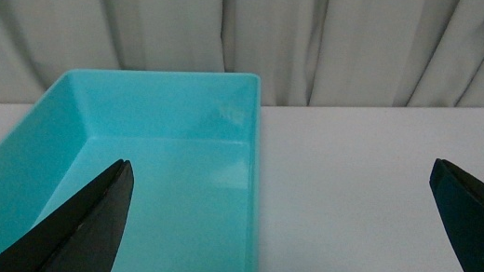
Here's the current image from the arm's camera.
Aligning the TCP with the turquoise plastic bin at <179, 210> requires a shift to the left.
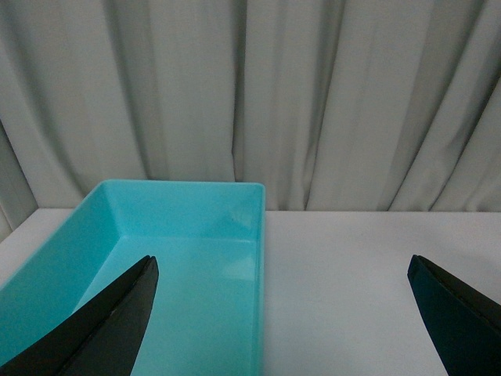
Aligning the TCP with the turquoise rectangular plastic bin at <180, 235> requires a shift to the left.
